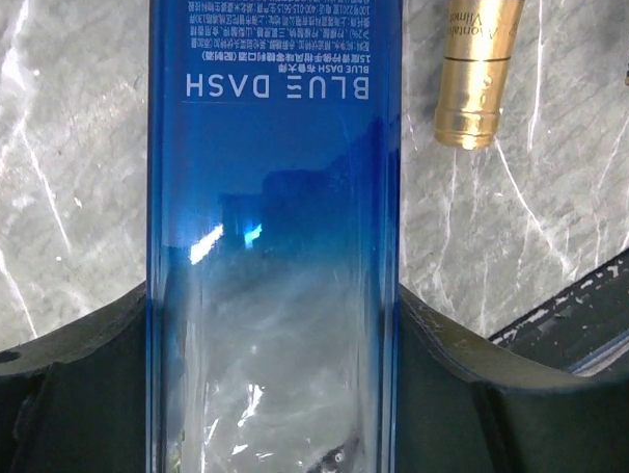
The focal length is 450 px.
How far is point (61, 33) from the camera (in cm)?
18.6
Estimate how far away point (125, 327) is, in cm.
9.4
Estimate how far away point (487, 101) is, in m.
0.197
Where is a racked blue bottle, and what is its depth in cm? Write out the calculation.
Location: (275, 44)
Endpoints: (150, 222), (398, 224)
Apparent size = sqrt((398 - 150)^2 + (224 - 222)^2) = 248 px
Actual size: about 5.6 cm
Depth = focal length * actual size / apparent size = 450 * 5.6 / 248 = 10.2 cm
